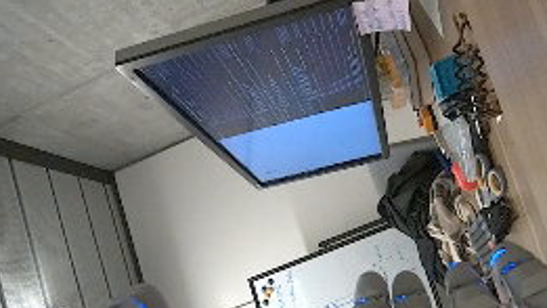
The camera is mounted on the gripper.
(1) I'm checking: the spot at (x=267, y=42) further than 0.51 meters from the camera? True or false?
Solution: true
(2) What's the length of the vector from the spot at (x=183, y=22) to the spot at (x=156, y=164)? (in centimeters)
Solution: That's roughly 104.6 centimeters.
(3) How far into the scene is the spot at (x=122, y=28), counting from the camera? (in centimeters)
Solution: 168.9 centimeters or so.
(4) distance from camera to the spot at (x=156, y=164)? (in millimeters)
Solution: The spot at (x=156, y=164) sits about 2626 millimeters away.
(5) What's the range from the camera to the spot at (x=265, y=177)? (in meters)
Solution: About 1.228 meters from the camera.
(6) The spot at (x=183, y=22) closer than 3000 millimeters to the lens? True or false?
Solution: true
